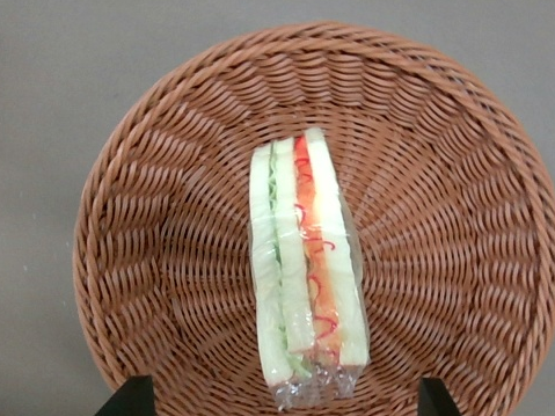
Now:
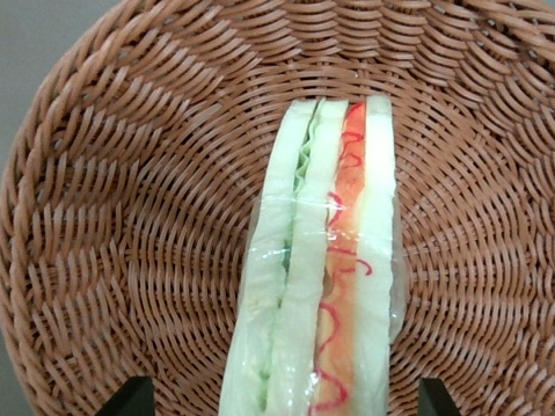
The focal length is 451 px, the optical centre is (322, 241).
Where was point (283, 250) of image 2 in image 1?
[273, 250]
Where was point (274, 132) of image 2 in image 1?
[248, 174]
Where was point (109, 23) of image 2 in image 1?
[117, 137]
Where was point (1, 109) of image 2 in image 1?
[50, 216]
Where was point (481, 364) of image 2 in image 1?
[453, 298]
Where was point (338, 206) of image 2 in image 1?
[303, 211]
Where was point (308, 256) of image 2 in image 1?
[290, 248]
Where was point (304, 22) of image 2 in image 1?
[246, 93]
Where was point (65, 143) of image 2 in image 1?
[107, 225]
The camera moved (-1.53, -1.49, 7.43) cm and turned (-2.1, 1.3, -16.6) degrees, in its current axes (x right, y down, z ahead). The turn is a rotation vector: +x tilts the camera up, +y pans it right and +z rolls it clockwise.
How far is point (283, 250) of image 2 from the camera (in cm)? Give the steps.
In image 1: (273, 250)
Lens distortion: small
Without the rotation = (273, 250) rotated by (2.1, -1.3, 16.6) degrees = (265, 218)
Disparity in y = 218 − 250 = -32 px
Pixels from centre = 218 − 241 = -23 px
Depth = (focal length × move down − pixels from centre × move ahead) ÷ disparity = (451 × (-1.49) − (-23) × 7.43) ÷ (-32) = (-671.99 − (-170.89)) ÷ (-32) = -501.1 ÷ (-32) = 15.7 cm
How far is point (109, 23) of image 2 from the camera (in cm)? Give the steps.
In image 1: (117, 137)
Lens distortion: small
Without the rotation = (117, 137) rotated by (2.1, -1.3, 16.6) degrees = (144, 61)
Disparity in y = 61 − 23 = 38 px
Pixels from centre = 61 − 241 = -180 px
Depth = (focal length × move down − pixels from centre × move ahead) ÷ disparity = (451 × (-1.49) − (-180) × 7.43) ÷ 38 = (-671.99 − (-1337.4)) ÷ 38 = 665.41 ÷ 38 = 17.5 cm
